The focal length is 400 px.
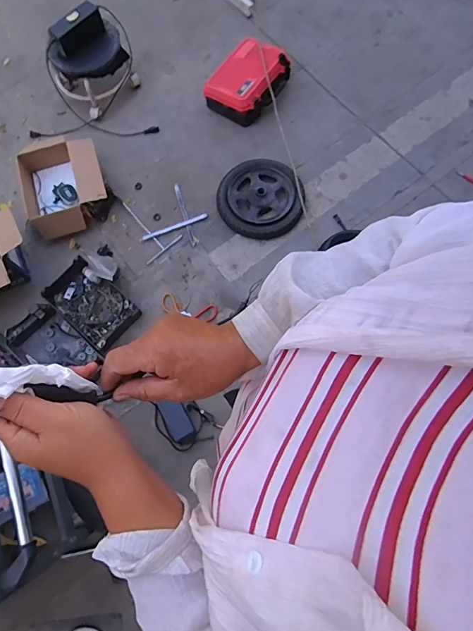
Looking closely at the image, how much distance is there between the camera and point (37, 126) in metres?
1.810

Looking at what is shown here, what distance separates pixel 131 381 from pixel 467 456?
0.253 metres

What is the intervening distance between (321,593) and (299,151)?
1740 millimetres

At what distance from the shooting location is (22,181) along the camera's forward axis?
165.5 centimetres

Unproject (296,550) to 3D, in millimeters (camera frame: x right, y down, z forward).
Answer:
(35, 136, 234)

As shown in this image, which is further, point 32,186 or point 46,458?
point 32,186

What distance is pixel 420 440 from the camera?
0.720 feet

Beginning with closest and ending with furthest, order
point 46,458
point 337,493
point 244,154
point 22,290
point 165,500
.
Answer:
1. point 337,493
2. point 46,458
3. point 165,500
4. point 22,290
5. point 244,154

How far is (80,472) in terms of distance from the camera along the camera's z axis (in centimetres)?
31.1

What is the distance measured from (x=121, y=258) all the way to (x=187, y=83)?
3.089ft

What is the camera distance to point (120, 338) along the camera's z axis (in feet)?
4.856

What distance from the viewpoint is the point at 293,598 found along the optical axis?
0.713 feet

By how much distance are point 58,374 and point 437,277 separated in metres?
0.294

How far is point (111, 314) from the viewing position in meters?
1.517

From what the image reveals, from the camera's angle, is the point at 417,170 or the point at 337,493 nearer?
the point at 337,493

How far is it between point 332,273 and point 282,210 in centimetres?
129.7

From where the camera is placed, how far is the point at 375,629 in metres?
0.171

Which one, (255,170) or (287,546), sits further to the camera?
(255,170)

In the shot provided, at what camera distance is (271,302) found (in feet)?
1.194

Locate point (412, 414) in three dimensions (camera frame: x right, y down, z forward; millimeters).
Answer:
(99, 55, 228)

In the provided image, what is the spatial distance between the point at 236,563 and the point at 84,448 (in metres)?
0.143

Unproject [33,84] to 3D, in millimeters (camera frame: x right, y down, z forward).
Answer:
(-983, -1116, 1860)

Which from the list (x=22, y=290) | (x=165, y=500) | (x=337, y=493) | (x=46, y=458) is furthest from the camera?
(x=22, y=290)
